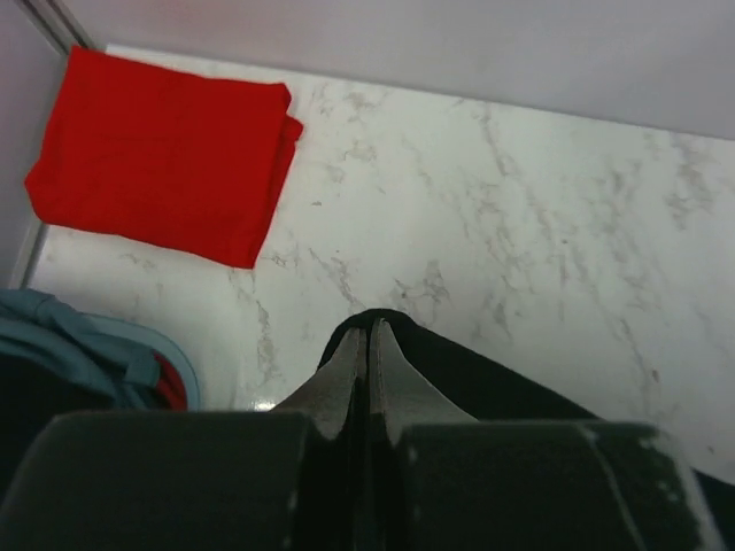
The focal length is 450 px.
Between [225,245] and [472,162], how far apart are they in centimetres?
30.6

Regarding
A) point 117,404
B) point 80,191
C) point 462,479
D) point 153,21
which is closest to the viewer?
point 462,479

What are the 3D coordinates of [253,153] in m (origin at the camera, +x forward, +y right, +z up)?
(0.498, -0.134, 0.138)

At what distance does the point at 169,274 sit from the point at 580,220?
0.481 metres

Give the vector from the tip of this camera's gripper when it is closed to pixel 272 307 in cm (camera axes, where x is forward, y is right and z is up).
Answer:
(34.1, -10.9, -1.4)

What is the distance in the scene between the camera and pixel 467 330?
49.9 centimetres

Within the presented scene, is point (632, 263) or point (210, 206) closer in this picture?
point (210, 206)

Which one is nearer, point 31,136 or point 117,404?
point 117,404

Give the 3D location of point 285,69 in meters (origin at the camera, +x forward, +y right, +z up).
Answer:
(0.561, -0.111, 0.262)

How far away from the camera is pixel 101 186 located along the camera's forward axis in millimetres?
480

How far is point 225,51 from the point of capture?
0.544 metres

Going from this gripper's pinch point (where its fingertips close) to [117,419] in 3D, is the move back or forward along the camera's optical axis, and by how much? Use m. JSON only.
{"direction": "back", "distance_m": 0.115}

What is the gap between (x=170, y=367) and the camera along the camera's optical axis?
412 mm

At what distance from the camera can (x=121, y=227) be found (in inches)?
18.84

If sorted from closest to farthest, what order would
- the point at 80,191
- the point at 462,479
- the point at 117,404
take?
the point at 462,479
the point at 117,404
the point at 80,191

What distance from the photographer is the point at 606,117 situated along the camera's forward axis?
571 millimetres

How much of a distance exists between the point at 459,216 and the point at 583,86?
0.695ft

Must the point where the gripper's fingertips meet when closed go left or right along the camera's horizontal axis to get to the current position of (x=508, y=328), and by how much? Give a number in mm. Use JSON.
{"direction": "right", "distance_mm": 152}

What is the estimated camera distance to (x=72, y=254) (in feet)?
1.602

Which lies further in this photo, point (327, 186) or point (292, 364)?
point (327, 186)

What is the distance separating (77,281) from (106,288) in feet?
0.106

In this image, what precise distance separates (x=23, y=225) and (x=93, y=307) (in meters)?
0.132

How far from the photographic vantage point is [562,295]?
0.516m

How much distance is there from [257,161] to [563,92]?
37.3 cm

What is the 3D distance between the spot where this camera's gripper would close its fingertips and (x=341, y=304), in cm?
34.8

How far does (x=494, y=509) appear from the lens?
0.097 ft

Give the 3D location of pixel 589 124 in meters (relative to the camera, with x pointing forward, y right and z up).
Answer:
(0.572, 0.277, 0.197)
